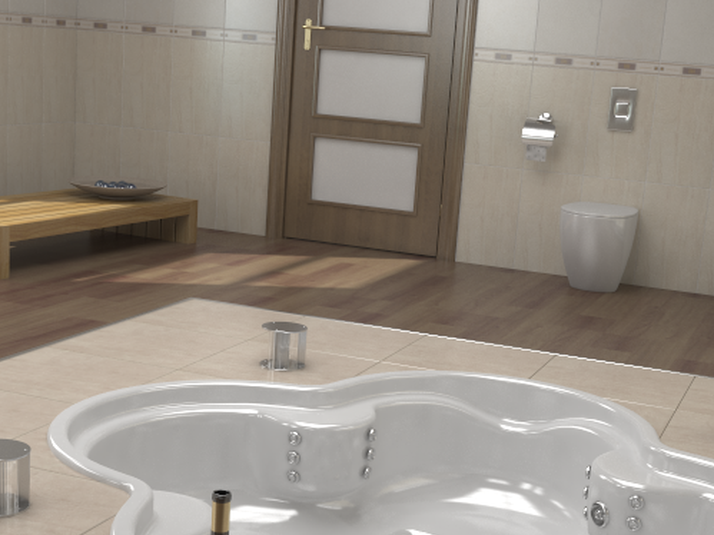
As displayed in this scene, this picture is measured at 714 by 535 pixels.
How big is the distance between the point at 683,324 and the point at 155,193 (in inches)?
110

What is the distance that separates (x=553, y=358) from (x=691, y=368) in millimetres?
502

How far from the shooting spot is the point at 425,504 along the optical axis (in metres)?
4.06

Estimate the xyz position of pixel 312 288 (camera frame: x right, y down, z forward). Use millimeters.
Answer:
(-192, 92, 5516)

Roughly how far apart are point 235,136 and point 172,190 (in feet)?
1.63

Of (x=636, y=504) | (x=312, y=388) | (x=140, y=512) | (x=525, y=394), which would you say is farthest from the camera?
(x=525, y=394)

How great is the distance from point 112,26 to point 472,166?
2.17m

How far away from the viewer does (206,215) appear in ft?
22.9

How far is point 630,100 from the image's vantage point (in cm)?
604

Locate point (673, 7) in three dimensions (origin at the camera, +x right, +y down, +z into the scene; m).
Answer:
(1.47, -1.20, 5.92)

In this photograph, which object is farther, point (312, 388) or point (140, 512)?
point (312, 388)

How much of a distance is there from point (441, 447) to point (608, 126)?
8.27ft

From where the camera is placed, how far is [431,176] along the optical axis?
21.3ft

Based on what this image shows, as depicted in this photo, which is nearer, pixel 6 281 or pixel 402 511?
pixel 402 511

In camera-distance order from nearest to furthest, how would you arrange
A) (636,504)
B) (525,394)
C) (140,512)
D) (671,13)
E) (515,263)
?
(140,512), (636,504), (525,394), (671,13), (515,263)

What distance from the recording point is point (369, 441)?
383cm

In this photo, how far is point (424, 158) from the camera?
6.49 meters

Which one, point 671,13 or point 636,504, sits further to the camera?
point 671,13

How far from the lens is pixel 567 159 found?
6199 mm

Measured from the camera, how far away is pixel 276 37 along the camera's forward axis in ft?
21.9

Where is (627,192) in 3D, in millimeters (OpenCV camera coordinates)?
(1304, -361, 6114)

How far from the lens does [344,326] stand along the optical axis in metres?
4.81

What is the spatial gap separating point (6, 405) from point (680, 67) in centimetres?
371
